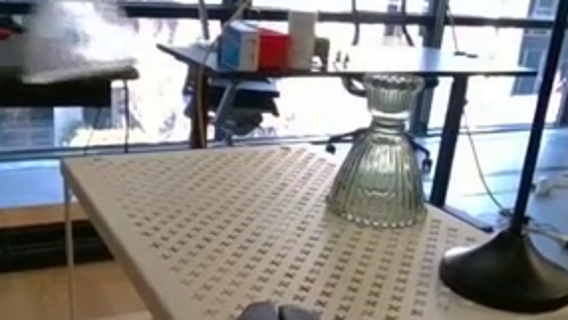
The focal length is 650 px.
1. Tell me the distance between the camera and the spot at <136, 114>. Report lengths in m. A rough figure will do.
3.8
2. From the spot at <404, 36>, how far is the spot at <400, 62> in m? A rough figure will do.
1.5
3. Which is closer to where the photo was taken from, the spot at <336, 140> or the spot at <400, 62>?
spot at <400, 62>
4. Report the depth value at the spot at <159, 34>. Report lengths in m. A rough figure will do.
3.7
5. Range to the spot at <404, 36> in m? A rough figure will do.
4.2
6. How far is the spot at <545, 211> from me, looking through this camera in m? A rough figure will do.
3.5
7. How far does the camera sit from the spot at <56, 130> in m? A rough figure will do.
3.6
8. So how far is the spot at <545, 211> from the spot at <136, 114> in m? A rough figure will do.
2.3
